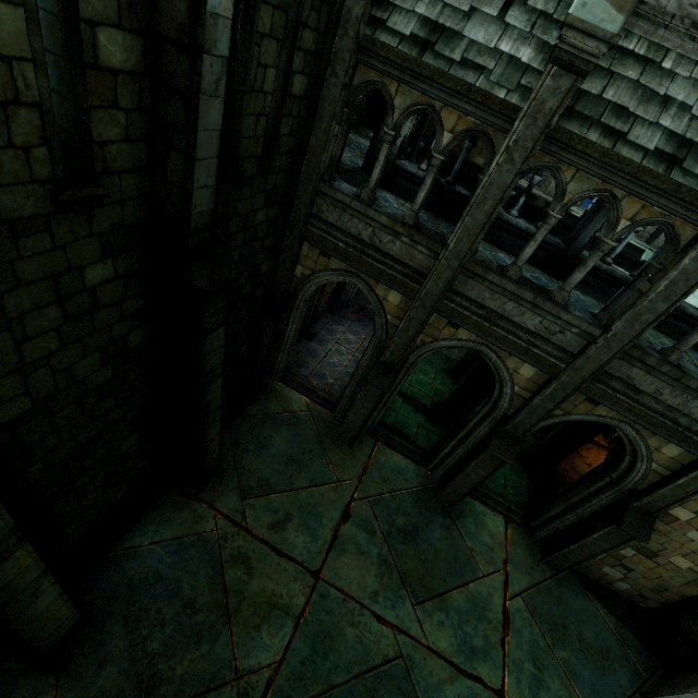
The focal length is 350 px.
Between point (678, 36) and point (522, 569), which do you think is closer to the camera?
point (678, 36)

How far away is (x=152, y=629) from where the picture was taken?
584 centimetres

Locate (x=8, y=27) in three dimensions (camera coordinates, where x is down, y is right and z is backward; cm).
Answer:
(-216, -229, -234)

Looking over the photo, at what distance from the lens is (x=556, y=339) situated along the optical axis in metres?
6.79

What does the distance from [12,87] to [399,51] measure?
508cm

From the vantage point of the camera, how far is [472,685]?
6840 mm

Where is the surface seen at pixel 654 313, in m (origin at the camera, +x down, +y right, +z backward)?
(-0.59, 5.05, -5.76)

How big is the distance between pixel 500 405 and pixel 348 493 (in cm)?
431

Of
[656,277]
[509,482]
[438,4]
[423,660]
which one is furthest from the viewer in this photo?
[509,482]

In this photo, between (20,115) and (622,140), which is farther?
(622,140)

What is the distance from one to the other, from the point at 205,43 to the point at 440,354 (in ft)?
44.5

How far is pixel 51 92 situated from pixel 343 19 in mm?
4484

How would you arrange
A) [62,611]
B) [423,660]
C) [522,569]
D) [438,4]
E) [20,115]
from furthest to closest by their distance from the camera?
[522,569] → [423,660] → [438,4] → [62,611] → [20,115]

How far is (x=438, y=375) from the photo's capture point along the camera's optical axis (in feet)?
46.3

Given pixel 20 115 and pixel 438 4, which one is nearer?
pixel 20 115

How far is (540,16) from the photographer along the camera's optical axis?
17.1 feet

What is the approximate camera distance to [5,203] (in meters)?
2.84

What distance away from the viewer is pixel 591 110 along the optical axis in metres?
5.04

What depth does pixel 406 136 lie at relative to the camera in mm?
10906

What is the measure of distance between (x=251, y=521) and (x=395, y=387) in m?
4.54

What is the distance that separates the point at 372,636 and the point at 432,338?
612cm

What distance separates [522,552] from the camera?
9383mm

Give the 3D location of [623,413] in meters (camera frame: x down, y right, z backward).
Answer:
(1.30, 5.48, -6.97)
